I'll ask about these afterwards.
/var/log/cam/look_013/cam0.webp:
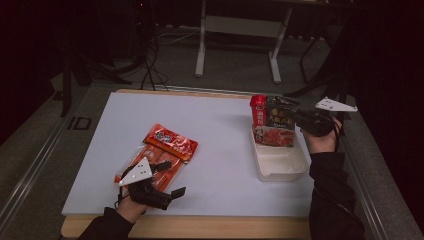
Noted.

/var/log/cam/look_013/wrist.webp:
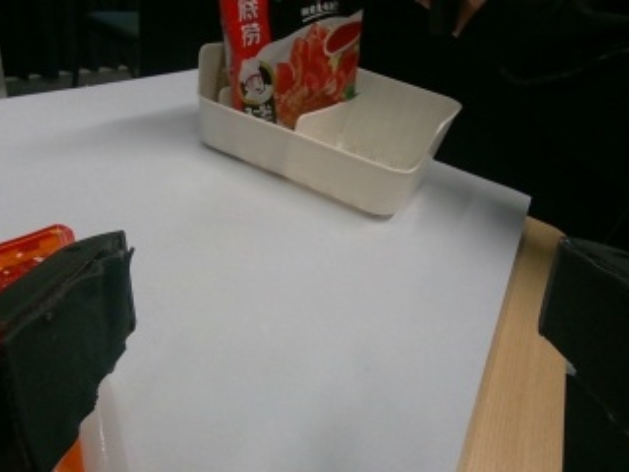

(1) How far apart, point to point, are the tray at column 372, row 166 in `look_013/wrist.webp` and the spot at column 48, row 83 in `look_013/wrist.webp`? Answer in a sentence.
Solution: The direct distance between the tray at column 372, row 166 in `look_013/wrist.webp` and the spot at column 48, row 83 in `look_013/wrist.webp` works out to 2.280 m.
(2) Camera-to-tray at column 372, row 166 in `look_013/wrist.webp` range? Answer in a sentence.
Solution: Along the camera's viewing axis, the tray at column 372, row 166 in `look_013/wrist.webp` is 0.353 m out.
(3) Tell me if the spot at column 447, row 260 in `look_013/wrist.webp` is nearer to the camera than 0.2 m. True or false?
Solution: false
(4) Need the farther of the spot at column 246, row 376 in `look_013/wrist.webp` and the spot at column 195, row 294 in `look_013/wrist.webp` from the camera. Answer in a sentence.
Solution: Of the spot at column 246, row 376 in `look_013/wrist.webp` and the spot at column 195, row 294 in `look_013/wrist.webp`, the camera is farther from the spot at column 195, row 294 in `look_013/wrist.webp`.
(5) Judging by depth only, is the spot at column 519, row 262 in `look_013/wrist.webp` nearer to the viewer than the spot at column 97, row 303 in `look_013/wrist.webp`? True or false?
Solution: false
